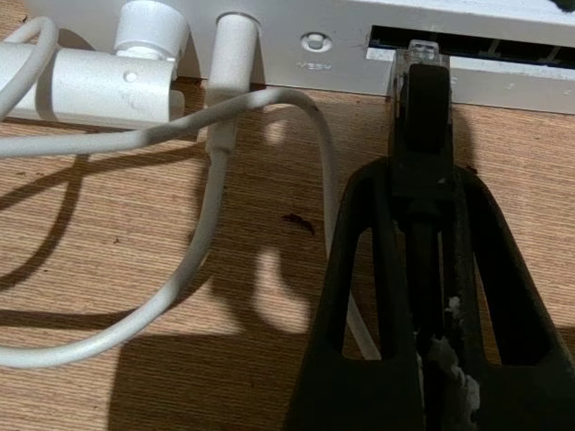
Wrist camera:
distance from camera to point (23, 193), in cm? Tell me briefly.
It's 12.9cm away.

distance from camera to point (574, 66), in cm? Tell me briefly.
It's 12.0cm away.

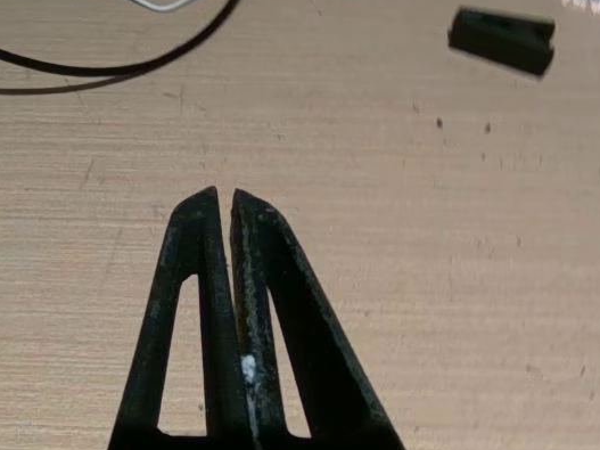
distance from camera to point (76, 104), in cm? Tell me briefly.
It's 40.6cm away.

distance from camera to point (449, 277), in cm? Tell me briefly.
It's 35.6cm away.

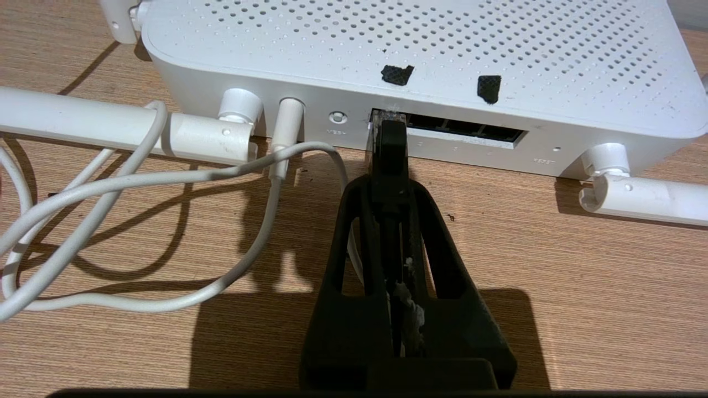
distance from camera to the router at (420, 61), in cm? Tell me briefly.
It's 11.7cm away.

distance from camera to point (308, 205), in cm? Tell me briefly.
It's 12.6cm away.

